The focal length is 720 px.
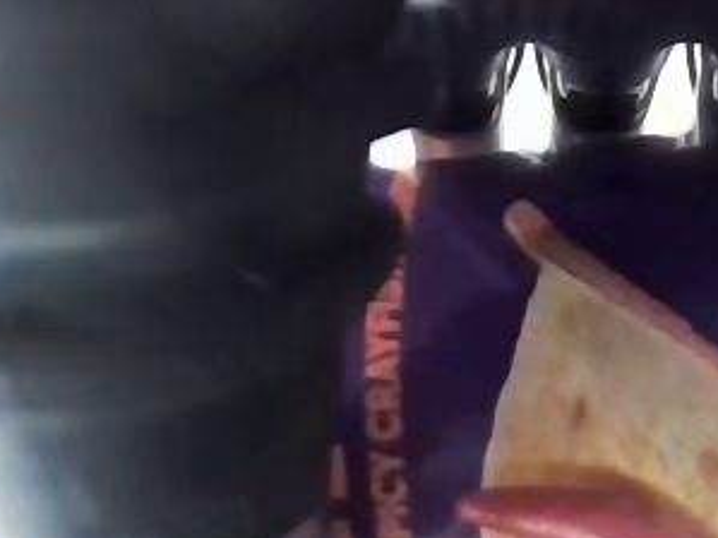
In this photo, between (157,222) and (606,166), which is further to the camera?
(606,166)

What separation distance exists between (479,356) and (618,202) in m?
0.022

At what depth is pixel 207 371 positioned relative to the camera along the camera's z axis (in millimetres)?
53

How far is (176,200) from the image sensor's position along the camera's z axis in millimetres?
47

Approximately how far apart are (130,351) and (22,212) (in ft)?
0.035

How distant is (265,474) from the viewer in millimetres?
60

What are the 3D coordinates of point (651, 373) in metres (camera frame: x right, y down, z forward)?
(0.030, 0.010, 0.071)

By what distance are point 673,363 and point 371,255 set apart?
0.035 metres

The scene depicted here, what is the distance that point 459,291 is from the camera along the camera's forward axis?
76mm

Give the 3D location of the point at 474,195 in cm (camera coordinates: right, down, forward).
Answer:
(1.3, -0.8, 8.0)

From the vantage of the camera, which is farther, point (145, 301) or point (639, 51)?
point (639, 51)

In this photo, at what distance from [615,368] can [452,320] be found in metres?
0.018

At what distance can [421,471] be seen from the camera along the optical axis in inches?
2.86

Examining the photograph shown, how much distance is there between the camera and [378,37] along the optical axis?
52mm

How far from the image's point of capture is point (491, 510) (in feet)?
0.232

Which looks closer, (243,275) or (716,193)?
(243,275)

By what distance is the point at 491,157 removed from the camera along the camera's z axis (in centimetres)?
8.4

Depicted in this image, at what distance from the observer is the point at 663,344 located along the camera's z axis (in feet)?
0.233

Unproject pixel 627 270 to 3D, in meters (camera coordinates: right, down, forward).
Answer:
(0.028, 0.000, 0.074)
